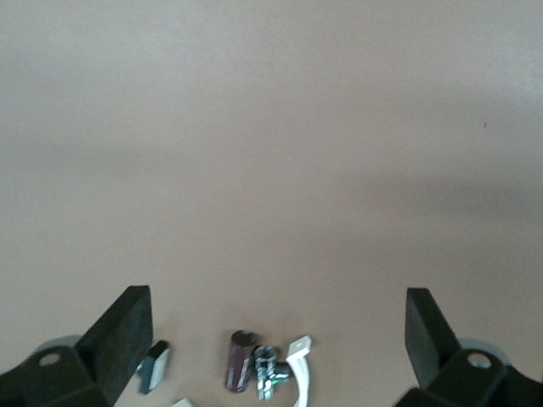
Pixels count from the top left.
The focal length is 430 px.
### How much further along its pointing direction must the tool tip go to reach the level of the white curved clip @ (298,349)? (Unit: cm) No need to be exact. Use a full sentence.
The gripper's remaining advance to be level with the white curved clip @ (298,349) is 30 cm.

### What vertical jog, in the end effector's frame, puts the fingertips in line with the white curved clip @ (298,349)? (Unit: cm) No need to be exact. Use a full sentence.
For the arm to point straight at the white curved clip @ (298,349), its up/down shift in gripper coordinates is 19 cm down.

